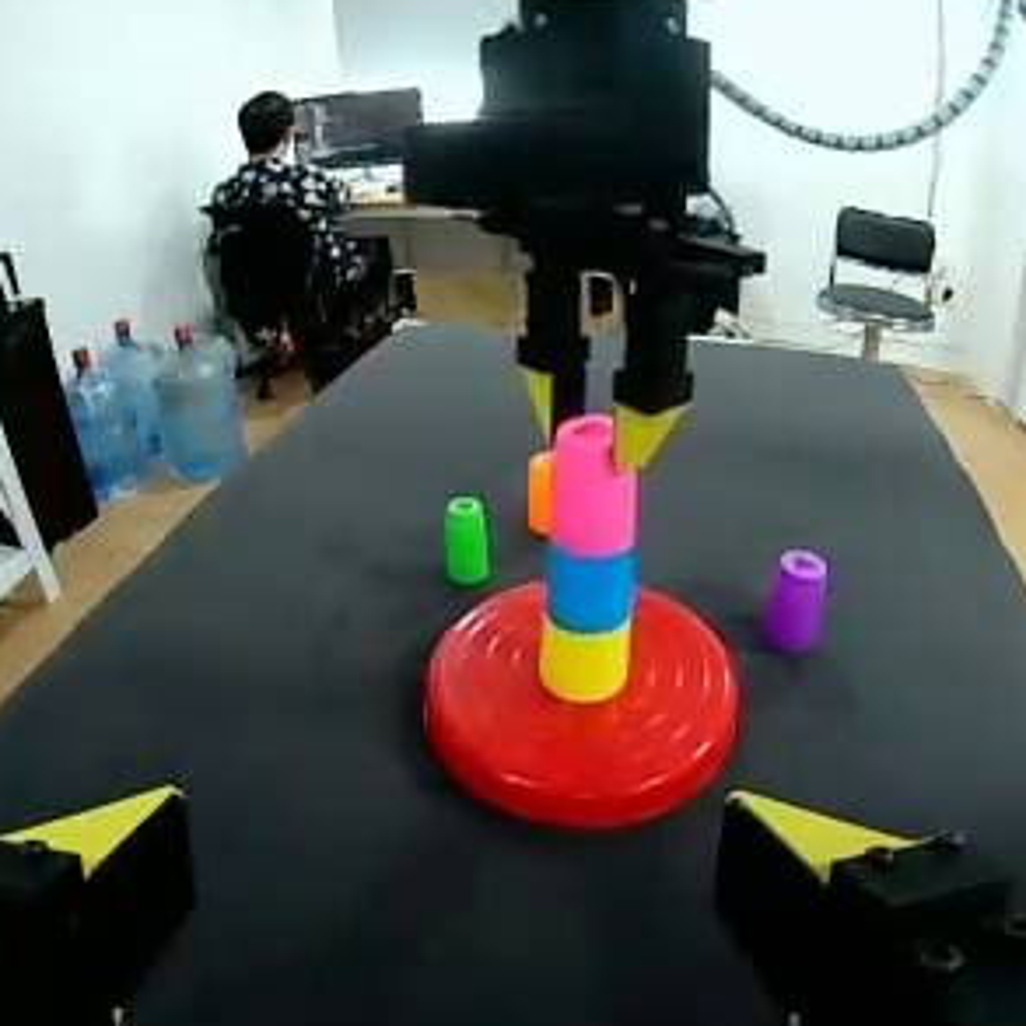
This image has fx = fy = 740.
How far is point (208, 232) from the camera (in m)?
2.796
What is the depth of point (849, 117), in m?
2.467
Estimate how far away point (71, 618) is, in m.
1.646
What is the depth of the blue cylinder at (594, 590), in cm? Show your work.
Actual size ≈ 4.2 cm
Opposite edges: (548, 590), (635, 590)
Size in the image = 635 - 548 = 87 px
Distance = focal length * actual size / size in the image = 740 * 4.2 / 87 = 35.7 cm
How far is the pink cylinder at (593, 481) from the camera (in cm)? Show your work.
Actual size ≈ 6.2 cm
Opposite edges: (593, 418), (593, 558)
Size in the image = 558 - 418 = 140 px
Distance = focal length * actual size / size in the image = 740 * 6.2 / 140 = 32.8 cm
